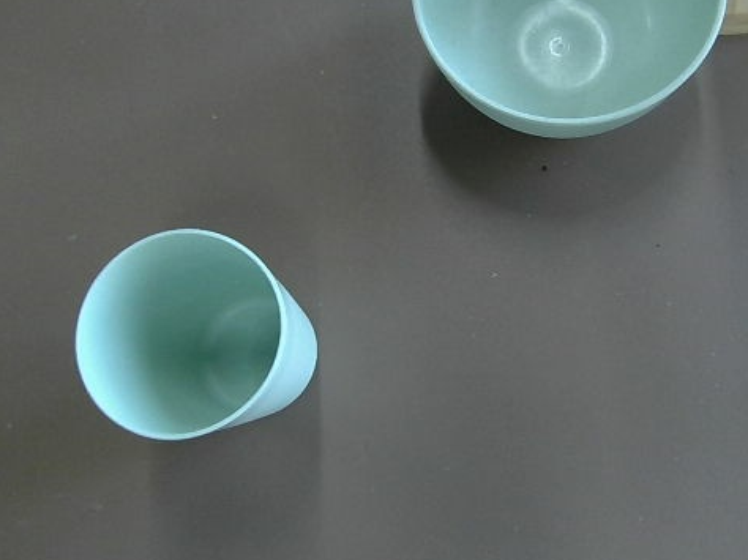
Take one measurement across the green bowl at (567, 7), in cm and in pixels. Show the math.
Real span ≈ 13.0 cm
Opposite edges: (415, 13), (723, 13)
Apparent span = 723 - 415 = 308 px
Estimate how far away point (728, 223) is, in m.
0.344
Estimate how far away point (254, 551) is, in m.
0.323
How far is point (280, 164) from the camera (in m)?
0.364
